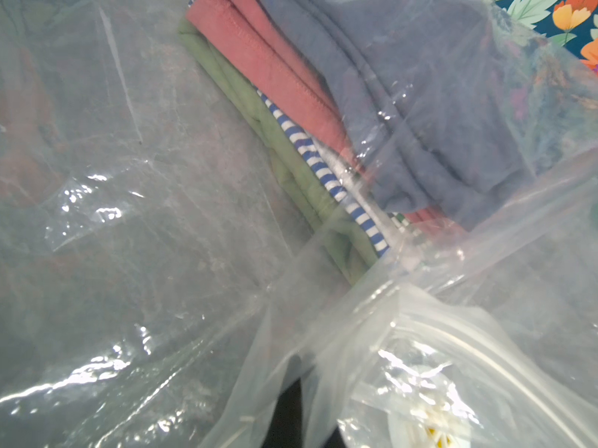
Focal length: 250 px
depth check: the point at (206, 364) vs the point at (187, 250), which is farther Looking at the point at (206, 364) and the point at (187, 250), the one further back is the point at (187, 250).
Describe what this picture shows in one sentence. Folded clothes in several colors are seen with crumpled clear plastic, with a dark pointed object at the bottom edge and a floral pattern in the top right corner.
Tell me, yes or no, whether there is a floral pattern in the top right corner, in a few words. Yes, there is one.
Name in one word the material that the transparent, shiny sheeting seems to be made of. Plastic
